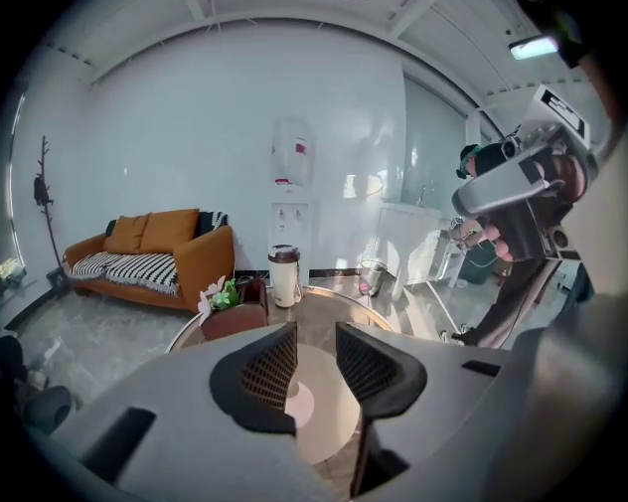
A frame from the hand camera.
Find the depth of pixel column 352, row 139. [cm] Depth: 112.4 centimeters.
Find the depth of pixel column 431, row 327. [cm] Depth: 90.2 centimeters.
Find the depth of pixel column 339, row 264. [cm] Depth: 152.8 centimeters.
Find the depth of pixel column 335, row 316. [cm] Depth: 46.2 centimeters.
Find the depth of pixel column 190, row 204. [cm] Depth: 107.2 centimeters.
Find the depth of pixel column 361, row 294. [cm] Depth: 131.2 centimeters.
